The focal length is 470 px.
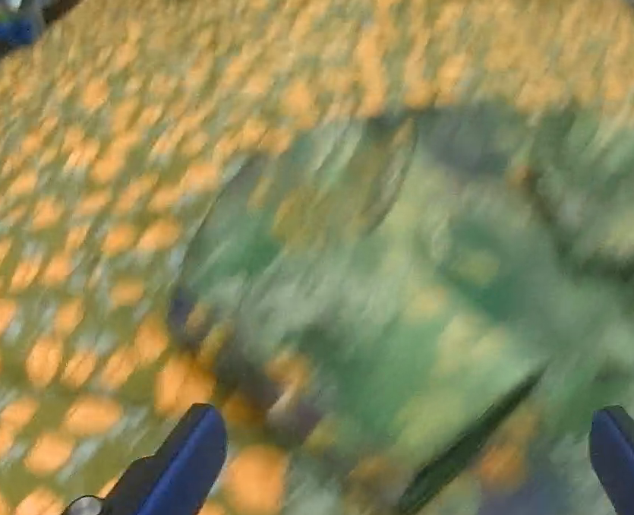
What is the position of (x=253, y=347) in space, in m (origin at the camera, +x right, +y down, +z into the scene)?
(-0.044, 0.060, 0.316)

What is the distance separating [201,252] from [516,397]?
26.7 centimetres

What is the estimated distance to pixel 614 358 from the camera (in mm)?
309

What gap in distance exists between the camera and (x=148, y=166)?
1.780 ft

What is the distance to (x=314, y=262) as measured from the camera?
0.364 metres

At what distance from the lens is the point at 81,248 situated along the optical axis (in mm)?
456

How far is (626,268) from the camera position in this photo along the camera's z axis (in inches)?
14.60

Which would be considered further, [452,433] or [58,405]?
[58,405]

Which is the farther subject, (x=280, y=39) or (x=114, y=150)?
(x=280, y=39)

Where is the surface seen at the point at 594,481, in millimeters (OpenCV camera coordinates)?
(177, 148, 244)

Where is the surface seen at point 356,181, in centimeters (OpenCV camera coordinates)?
(3.6, -7.1, 43.6)

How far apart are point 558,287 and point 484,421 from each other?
0.164m

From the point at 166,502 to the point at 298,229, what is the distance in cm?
31.9

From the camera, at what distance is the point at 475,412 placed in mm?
262

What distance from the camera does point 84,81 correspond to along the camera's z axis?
0.764 m

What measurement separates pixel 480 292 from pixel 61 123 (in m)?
0.667

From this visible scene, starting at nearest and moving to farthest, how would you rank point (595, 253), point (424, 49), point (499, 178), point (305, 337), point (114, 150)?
point (305, 337)
point (595, 253)
point (499, 178)
point (114, 150)
point (424, 49)

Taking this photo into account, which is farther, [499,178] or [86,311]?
[499,178]

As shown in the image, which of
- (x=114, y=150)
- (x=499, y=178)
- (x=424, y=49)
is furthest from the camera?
(x=424, y=49)

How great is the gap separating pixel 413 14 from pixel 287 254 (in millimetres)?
793

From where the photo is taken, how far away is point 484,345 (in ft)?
0.970

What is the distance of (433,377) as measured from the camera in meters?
0.282

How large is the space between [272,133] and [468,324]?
0.367m
